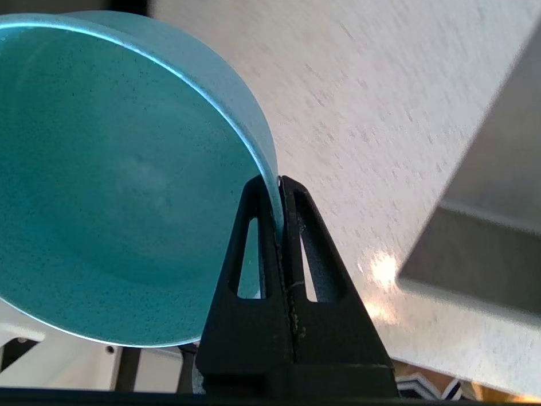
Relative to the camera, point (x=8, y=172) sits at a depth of 14 centimeters.
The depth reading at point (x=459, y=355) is 44 centimeters.
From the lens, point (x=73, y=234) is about 17 centimeters away.
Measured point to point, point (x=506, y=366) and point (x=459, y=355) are 5 centimeters apart.
